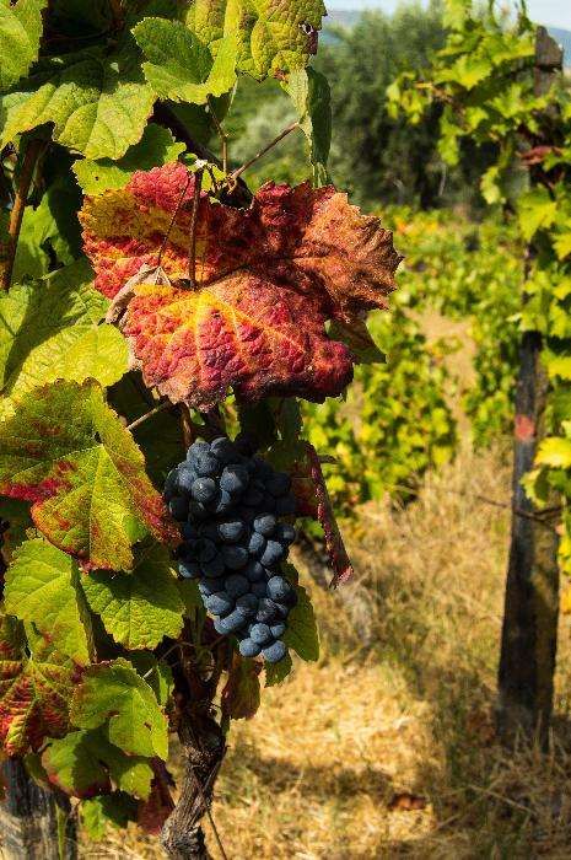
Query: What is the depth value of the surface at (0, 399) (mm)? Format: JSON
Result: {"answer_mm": 1009}
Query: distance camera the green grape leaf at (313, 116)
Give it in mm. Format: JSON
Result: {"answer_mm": 987}
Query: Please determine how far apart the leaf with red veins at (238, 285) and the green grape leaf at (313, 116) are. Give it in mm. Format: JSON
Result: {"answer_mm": 160}
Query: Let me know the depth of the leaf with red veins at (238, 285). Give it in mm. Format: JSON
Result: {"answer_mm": 904}
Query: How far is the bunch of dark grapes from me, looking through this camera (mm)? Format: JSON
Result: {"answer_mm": 937}
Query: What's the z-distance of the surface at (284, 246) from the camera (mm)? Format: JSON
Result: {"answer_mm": 920}
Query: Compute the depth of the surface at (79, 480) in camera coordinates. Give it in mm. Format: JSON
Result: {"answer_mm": 928}
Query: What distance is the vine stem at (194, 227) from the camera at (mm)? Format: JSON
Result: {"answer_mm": 885}
